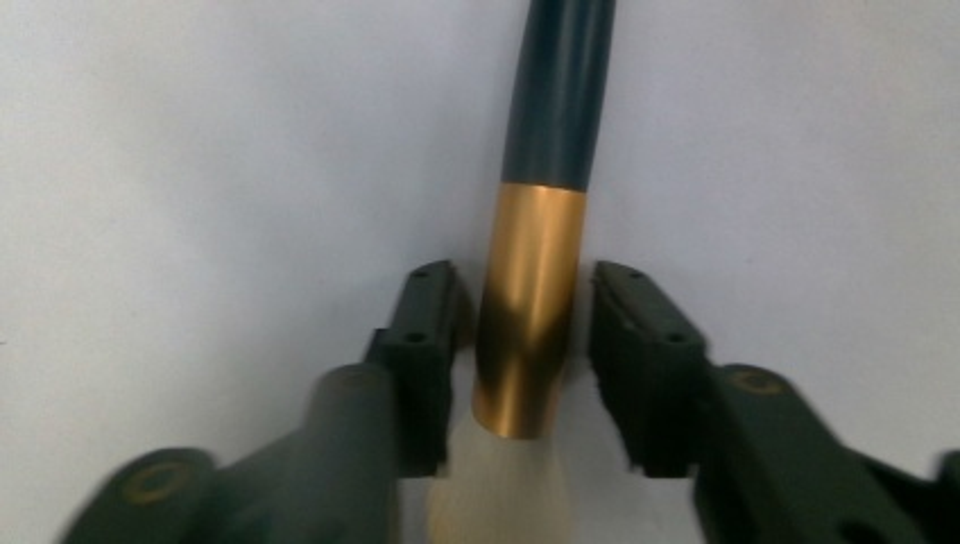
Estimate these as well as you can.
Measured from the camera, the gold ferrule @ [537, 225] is 8.9cm away.
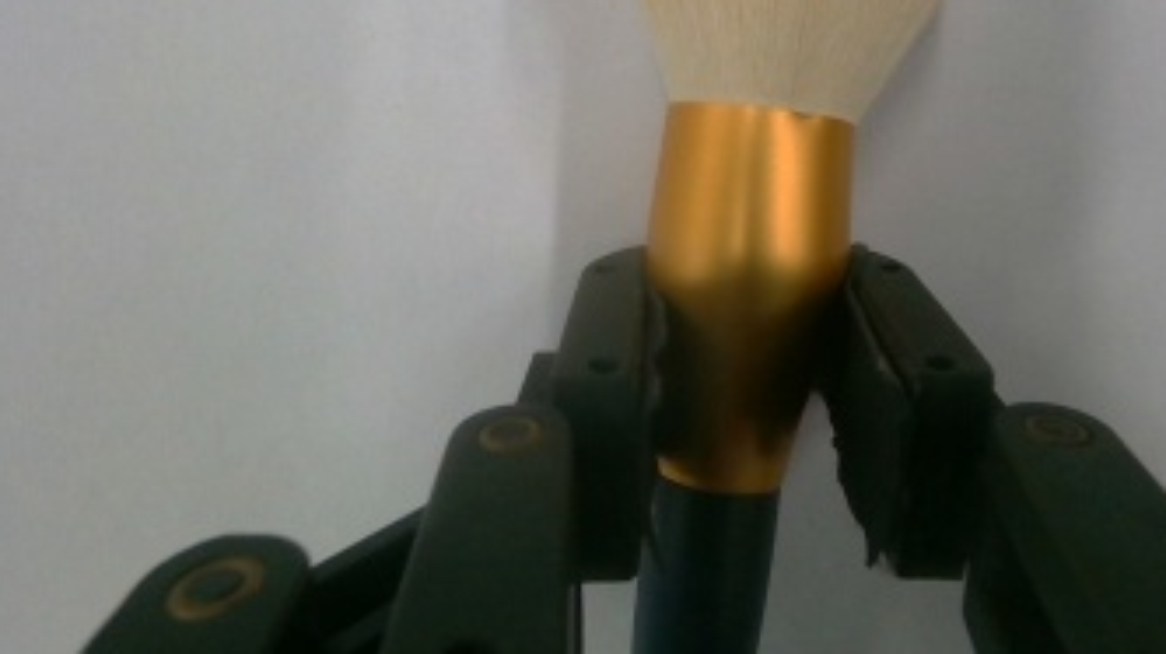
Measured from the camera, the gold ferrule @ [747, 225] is 7.7cm away.
